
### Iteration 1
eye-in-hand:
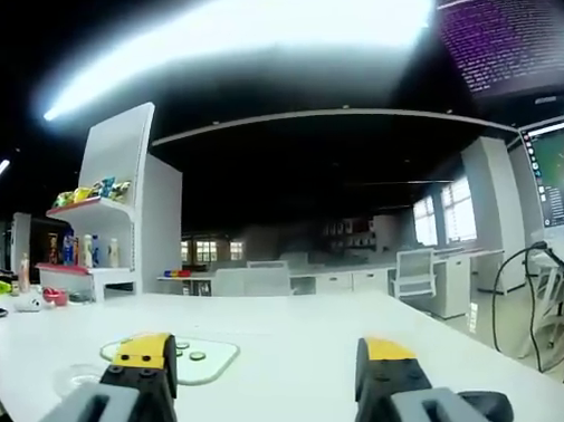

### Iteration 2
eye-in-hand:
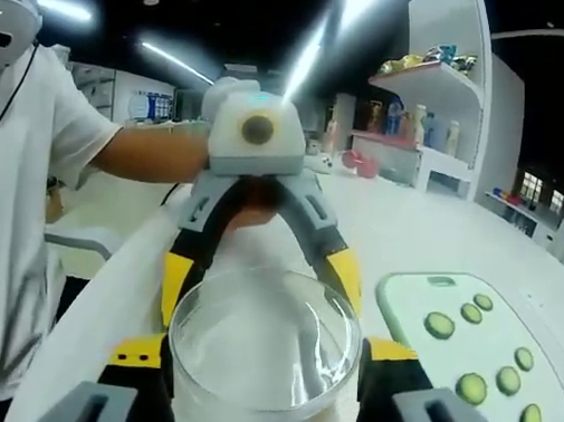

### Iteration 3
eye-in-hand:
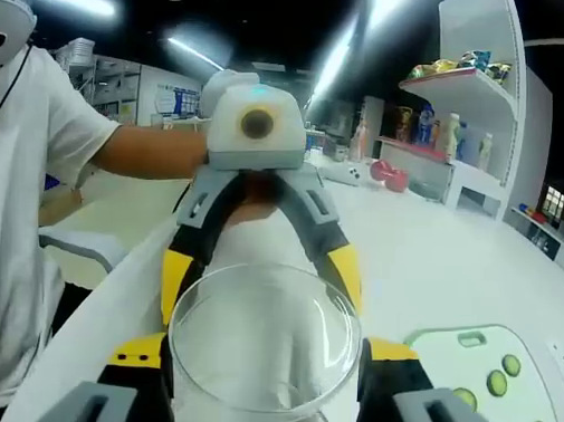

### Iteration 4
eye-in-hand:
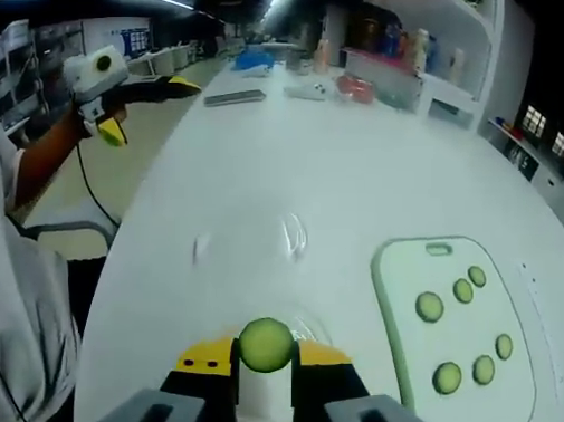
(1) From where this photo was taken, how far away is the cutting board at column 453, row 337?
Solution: 0.15 meters
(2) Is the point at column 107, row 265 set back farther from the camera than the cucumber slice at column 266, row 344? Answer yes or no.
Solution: Yes
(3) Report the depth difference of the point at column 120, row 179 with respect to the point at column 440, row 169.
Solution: 1.31 meters
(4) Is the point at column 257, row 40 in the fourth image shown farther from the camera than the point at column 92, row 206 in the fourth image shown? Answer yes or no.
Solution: Yes
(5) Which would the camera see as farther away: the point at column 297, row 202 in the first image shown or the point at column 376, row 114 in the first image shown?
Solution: The point at column 297, row 202 in the first image shown
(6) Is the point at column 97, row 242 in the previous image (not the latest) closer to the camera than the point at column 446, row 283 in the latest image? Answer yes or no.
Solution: No
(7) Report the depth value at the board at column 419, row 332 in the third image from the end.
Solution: 0.15 meters
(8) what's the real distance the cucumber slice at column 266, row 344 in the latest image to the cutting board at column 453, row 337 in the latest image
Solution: 0.18 meters
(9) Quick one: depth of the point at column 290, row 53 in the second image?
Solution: 4.41 meters
